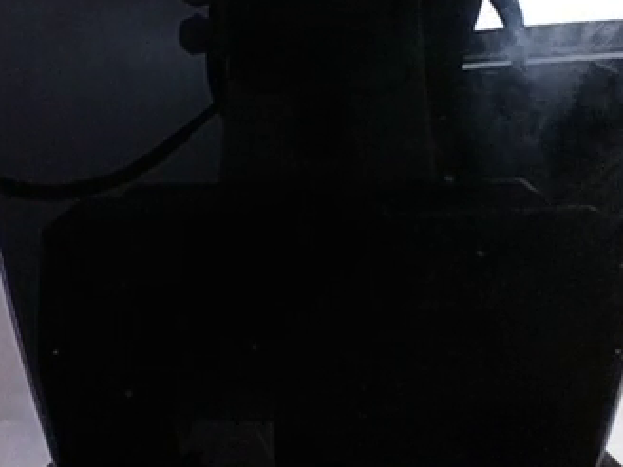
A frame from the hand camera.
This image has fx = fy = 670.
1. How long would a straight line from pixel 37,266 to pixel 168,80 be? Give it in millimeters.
25 mm
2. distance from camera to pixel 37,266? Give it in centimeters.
6.8 cm
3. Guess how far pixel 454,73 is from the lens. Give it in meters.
0.060 m
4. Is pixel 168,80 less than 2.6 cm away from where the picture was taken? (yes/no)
No
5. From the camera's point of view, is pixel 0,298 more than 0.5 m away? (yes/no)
No
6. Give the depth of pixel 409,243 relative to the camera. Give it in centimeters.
6.5 cm
